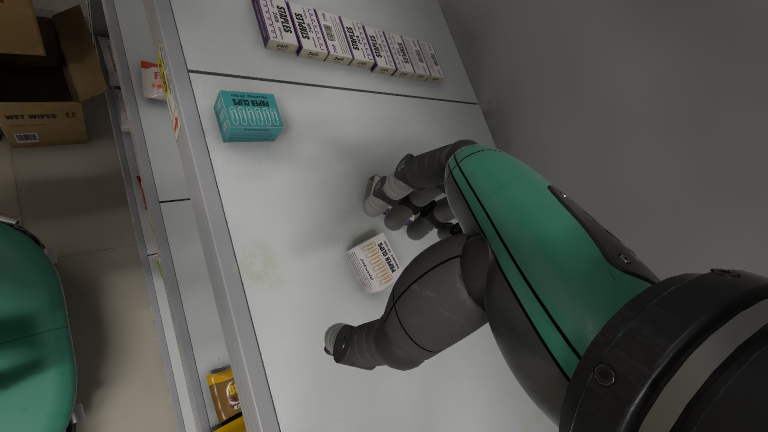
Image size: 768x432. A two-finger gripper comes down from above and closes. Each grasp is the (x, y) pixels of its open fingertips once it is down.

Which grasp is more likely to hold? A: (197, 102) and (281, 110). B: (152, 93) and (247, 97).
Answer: A

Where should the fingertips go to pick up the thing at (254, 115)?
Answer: [[204, 95], [285, 139]]

